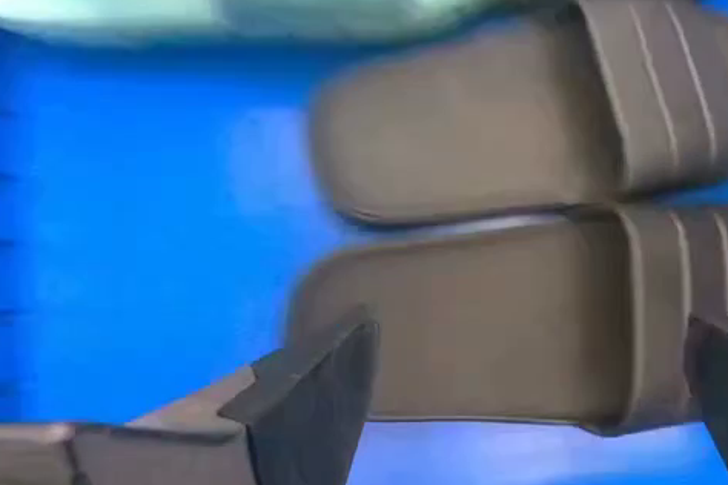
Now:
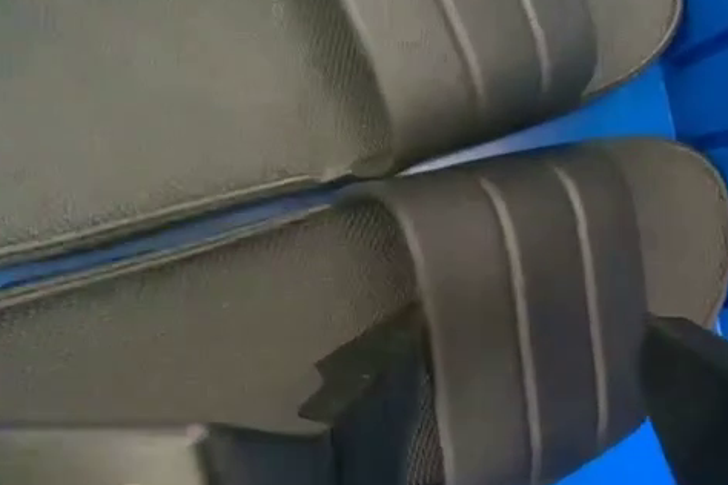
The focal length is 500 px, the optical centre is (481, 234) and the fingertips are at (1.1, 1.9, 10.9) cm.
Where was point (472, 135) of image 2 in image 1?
[665, 187]
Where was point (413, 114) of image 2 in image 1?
[641, 167]
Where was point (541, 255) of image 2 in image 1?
[702, 269]
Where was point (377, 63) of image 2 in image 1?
[625, 136]
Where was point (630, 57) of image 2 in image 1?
out of view
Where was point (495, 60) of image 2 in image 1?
[684, 143]
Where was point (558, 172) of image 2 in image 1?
[716, 218]
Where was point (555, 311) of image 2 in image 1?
[707, 309]
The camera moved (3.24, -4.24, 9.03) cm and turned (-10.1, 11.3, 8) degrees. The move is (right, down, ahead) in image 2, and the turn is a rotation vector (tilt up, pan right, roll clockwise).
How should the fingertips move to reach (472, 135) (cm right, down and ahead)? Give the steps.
Same point in image 1: (665, 187)
Lens distortion: small
Without the rotation = (665, 187) rotated by (10.1, -11.3, -8) degrees = (550, 82)
Disparity in x = 550 − 472 = 78 px
Pixels from centre = 550 − 481 = 69 px
Depth = (focal length × move right − pixels from centre × move ahead) ÷ disparity = (500 × 3.24 − 69 × 9.03) ÷ 78 = (1620 − 623.07) ÷ 78 = 996.93 ÷ 78 = 12.8 cm
Right of the camera = (x − centre x) × depth ÷ focal length = (472 − 481) × 12.8 ÷ 500 = -0.2 cm
Down from the camera = (y − centre y) × depth ÷ focal length = (135 − 234) × 12.8 ÷ 500 = -2.5 cm
Offset = (right, down, depth) − fingertips = (-0.2, -2.5, 12.8) − (1.1, 1.9, 10.9) = (-1.3, -4.4, 1.9) cm
If I closed now, would that point be between the fingertips? no
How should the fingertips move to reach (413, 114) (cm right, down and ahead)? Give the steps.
Same point in image 1: (641, 167)
Lens distortion: small
Without the rotation = (641, 167) rotated by (10.1, -11.3, -8) degrees = (525, 64)
Disparity in x = 525 − 413 = 112 px
Pixels from centre = 525 − 481 = 44 px
Depth = (focal length × move right − pixels from centre × move ahead) ÷ disparity = (500 × 3.24 − 44 × 9.03) ÷ 112 = (1620 − 397.32) ÷ 112 = 1222.68 ÷ 112 = 10.9 cm
Right of the camera = (x − centre x) × depth ÷ focal length = (413 − 481) × 10.9 ÷ 500 = -1.5 cm
Down from the camera = (y − centre y) × depth ÷ focal length = (114 − 234) × 10.9 ÷ 500 = -2.6 cm
Offset = (right, down, depth) − fingertips = (-1.5, -2.6, 10.9) − (1.1, 1.9, 10.9) = (-2.6, -4.5, 0.0) cm
If I closed now, would that point be between the fingertips? no
